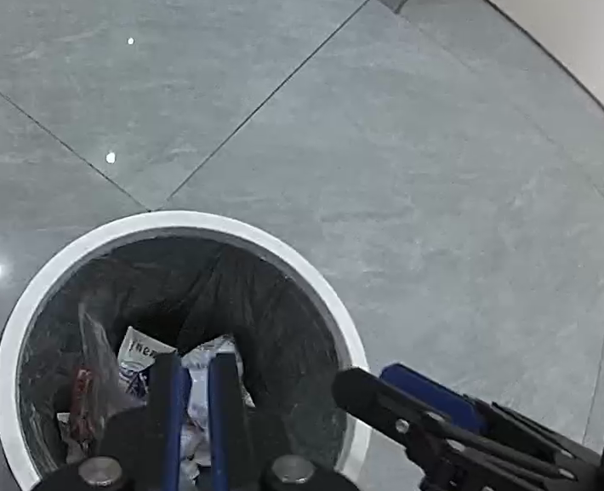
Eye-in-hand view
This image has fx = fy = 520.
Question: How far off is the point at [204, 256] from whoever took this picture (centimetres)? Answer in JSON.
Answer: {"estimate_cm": 38}

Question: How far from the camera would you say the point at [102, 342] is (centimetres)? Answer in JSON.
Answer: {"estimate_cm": 39}

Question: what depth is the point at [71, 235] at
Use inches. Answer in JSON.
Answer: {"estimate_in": 23}

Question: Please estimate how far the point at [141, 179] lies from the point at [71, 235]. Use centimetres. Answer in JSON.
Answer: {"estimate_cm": 12}

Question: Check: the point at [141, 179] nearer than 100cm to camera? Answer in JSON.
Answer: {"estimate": true}

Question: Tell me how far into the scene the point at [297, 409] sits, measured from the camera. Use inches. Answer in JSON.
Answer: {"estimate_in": 16}

